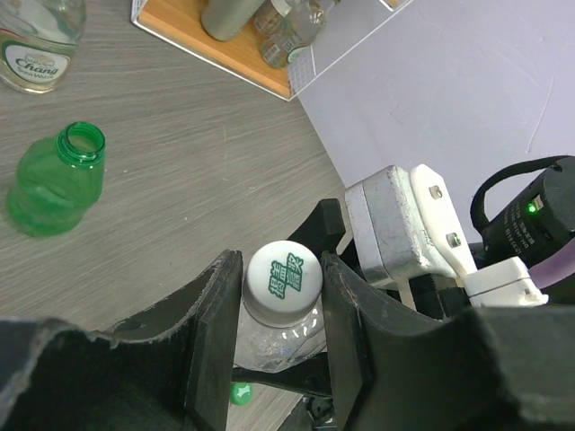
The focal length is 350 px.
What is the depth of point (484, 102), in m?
0.576
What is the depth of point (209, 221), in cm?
47.5
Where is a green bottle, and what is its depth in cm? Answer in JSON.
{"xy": [57, 186], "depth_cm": 26.1}
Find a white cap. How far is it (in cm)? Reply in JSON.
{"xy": [284, 277], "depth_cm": 13.2}
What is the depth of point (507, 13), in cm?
52.0
